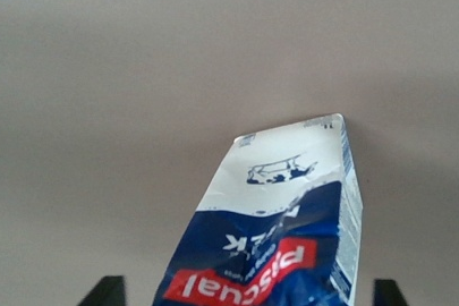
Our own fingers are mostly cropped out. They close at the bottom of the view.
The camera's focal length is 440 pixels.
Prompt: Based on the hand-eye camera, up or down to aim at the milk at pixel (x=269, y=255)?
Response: up

